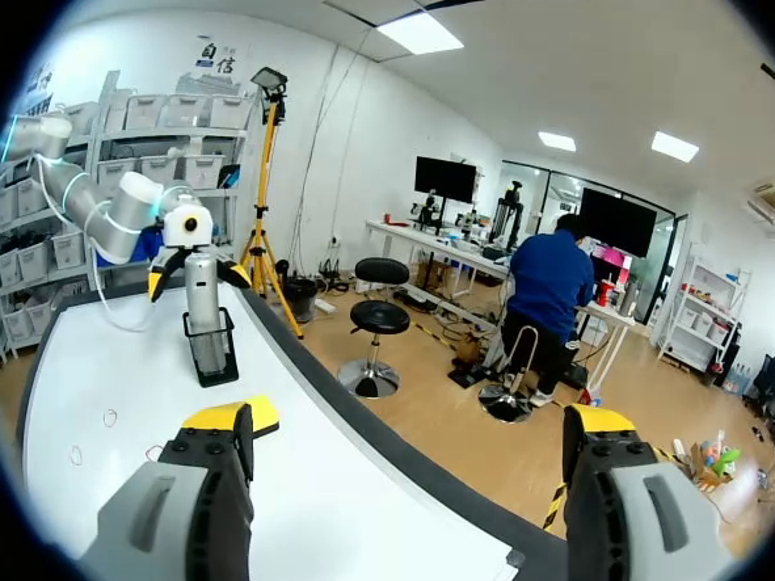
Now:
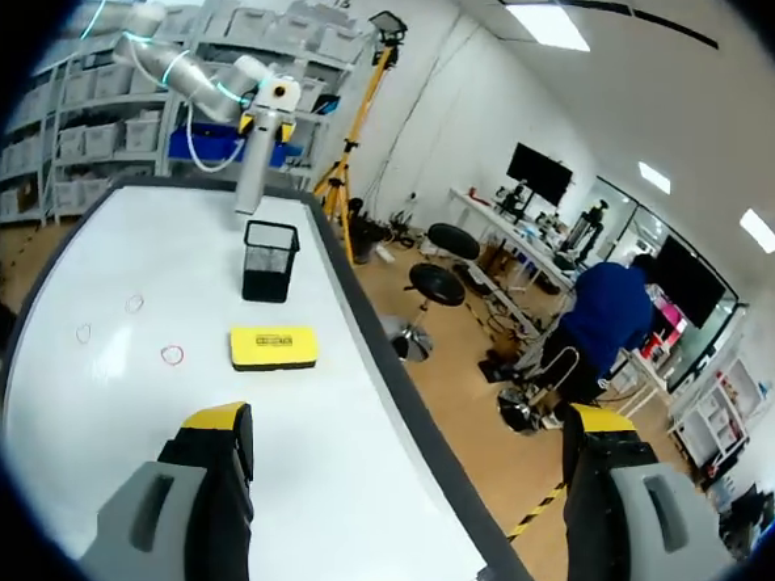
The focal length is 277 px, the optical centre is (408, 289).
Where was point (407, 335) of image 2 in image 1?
[370, 374]
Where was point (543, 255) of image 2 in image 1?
[471, 253]
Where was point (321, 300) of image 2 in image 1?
[269, 368]
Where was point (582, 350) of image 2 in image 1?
[538, 325]
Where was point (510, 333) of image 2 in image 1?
[467, 336]
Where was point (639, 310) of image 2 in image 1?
[578, 266]
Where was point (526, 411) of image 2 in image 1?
[511, 400]
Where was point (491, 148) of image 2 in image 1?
[393, 170]
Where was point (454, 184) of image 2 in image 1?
[368, 216]
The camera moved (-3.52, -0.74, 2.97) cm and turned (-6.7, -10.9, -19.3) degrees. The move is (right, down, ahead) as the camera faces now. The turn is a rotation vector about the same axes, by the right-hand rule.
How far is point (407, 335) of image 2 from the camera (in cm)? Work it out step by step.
In image 1: (370, 374)
Lens distortion: small
Corrected for the turn = (370, 374) rotated by (6.7, 10.9, 19.3) degrees = (403, 331)
Disparity in x = 403 - 407 = -4 px, too small to triangulate
Depth by eye: about 161.3 cm
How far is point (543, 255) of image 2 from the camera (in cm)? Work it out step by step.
In image 1: (471, 253)
Lens distortion: too large to triangulate
Depth by eye: about 183.6 cm
